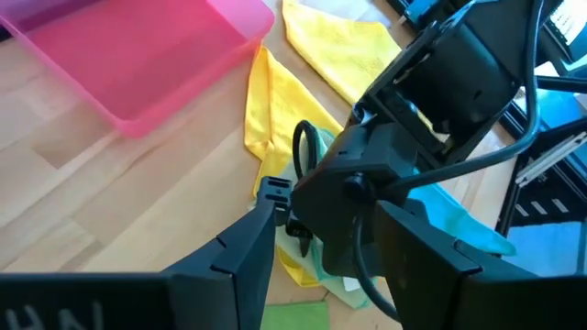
Please tell me how far I should go up or down in the gripper frame to center on the green cloth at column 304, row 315.
A. down: 0.24 meters
B. up: 0.24 meters
-> A
In this picture, how far from the camera is the green cloth?
A. 0.65 meters
B. 1.15 meters
C. 0.37 meters
D. 0.21 meters
-> C
